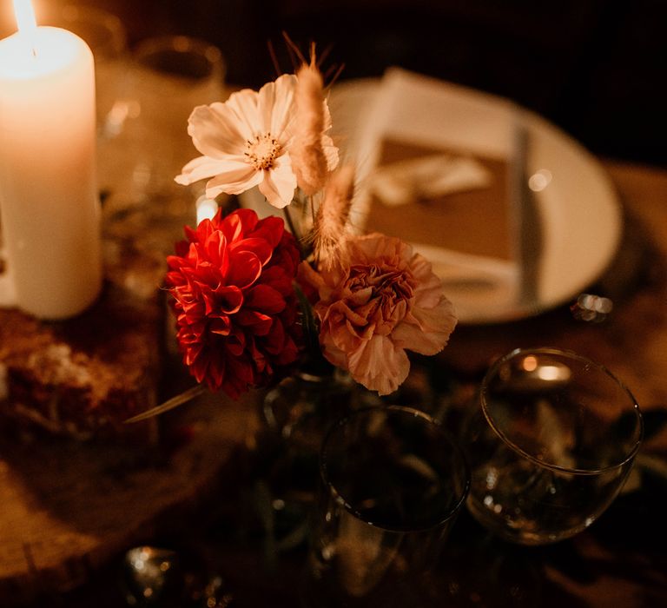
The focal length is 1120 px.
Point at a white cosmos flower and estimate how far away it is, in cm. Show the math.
Pixel: (247, 142)
Endpoints: (207, 196), (295, 76)
Span in pixels = √((295 − 207)² + (196 − 76)²) = 149 px
Actual span ≈ 6.7 cm
Depth = focal length × actual span / span in pixels = 1120 × 6.7 / 149 = 50.4 cm
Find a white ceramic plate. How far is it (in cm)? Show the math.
Pixel: (493, 134)
Endpoints: (347, 82), (600, 272)
Span in pixels = √((600 − 347)² + (272 − 82)²) = 316 px
Actual span ≈ 25.9 cm
Depth = focal length × actual span / span in pixels = 1120 × 25.9 / 316 = 91.8 cm
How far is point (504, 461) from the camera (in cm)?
62.5
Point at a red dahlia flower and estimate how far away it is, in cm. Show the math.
Pixel: (235, 300)
Endpoints: (235, 211), (235, 397)
Span in pixels = 397 − 211 = 186 px
Actual span ≈ 8.0 cm
Depth = focal length × actual span / span in pixels = 1120 × 8.0 / 186 = 48.2 cm
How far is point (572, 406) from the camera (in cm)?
65.0
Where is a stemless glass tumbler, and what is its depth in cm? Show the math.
Pixel: (548, 444)
Endpoints: (513, 541), (581, 357)
Span in pixels = √((581 − 513)² + (541 − 357)²) = 196 px
Actual span ≈ 10.7 cm
Depth = focal length × actual span / span in pixels = 1120 × 10.7 / 196 = 61.1 cm
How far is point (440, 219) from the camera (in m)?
0.849
